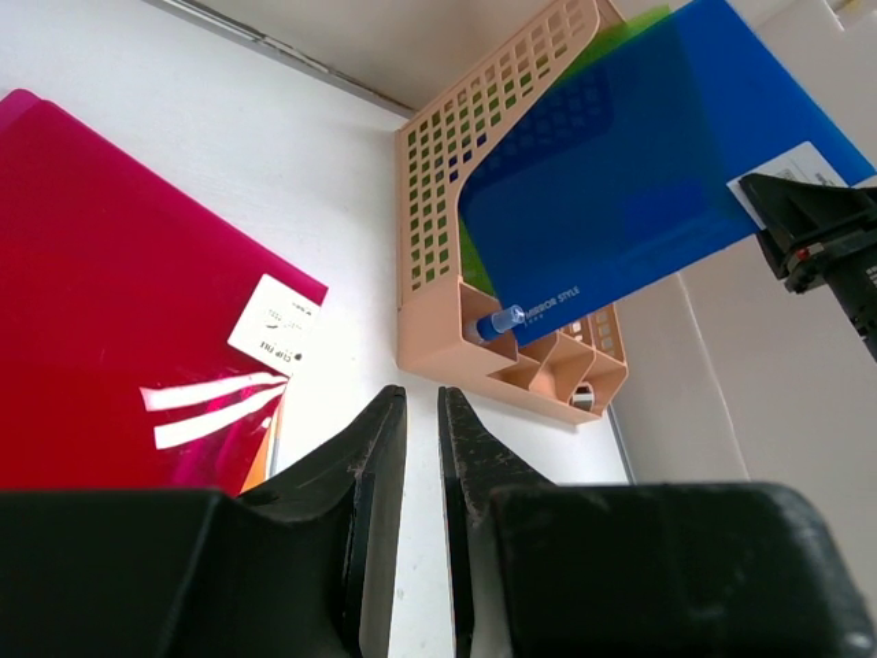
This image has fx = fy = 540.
**Question:** Which way should the wrist camera pan, left or right, to bring the red notebook to the middle of the image?
**Answer:** left

**Question:** Would a small leftward shift of the gripper, as seen by the wrist camera, take it toward or away from the red notebook?
**Answer:** toward

